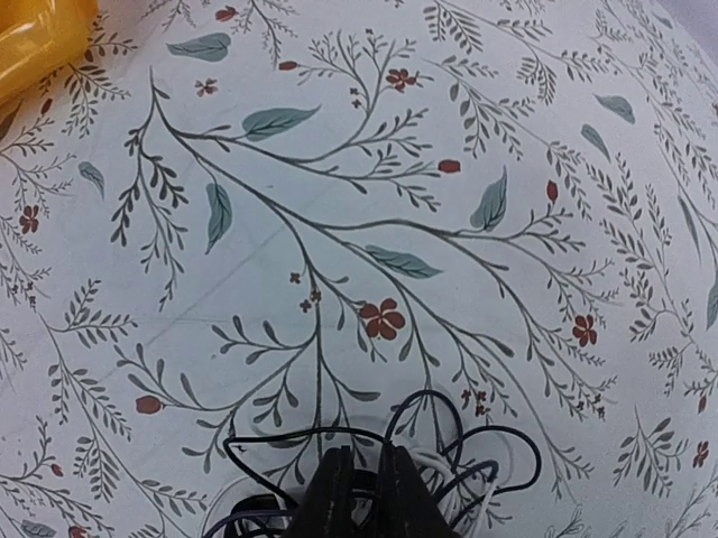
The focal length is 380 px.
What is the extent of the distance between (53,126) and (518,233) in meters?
0.224

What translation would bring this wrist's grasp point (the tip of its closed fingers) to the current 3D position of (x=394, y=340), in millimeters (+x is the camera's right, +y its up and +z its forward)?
(11, 26, 43)

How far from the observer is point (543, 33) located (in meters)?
0.178

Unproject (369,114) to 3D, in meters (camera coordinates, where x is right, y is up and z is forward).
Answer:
(0.004, 0.064, 0.153)

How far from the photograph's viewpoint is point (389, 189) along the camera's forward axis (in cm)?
14.7

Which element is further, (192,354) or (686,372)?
(686,372)

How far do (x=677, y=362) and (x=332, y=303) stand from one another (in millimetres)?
180

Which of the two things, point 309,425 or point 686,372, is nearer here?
point 309,425

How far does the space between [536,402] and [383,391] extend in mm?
64

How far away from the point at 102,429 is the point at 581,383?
0.649 ft

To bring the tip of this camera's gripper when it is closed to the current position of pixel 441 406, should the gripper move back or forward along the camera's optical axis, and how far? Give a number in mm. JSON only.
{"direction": "forward", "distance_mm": 40}

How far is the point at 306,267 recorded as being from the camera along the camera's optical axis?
0.138 m

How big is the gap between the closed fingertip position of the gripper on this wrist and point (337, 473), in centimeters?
1.8

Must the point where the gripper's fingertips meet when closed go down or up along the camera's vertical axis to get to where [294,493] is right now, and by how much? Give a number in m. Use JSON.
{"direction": "down", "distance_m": 0.031}

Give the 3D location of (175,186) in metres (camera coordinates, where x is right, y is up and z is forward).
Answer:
(-0.074, 0.032, 0.138)

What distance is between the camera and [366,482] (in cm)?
7.4

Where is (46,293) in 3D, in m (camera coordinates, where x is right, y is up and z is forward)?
(-0.133, -0.011, 0.123)

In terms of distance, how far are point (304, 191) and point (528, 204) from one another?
95mm

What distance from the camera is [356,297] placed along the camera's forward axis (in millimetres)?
138

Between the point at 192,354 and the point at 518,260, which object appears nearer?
the point at 192,354

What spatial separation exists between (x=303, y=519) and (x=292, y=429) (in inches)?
2.65

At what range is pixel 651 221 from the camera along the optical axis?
0.529 ft

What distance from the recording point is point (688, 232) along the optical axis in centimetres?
16.4

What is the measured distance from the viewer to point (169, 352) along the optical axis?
126 mm

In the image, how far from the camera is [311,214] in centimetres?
14.2
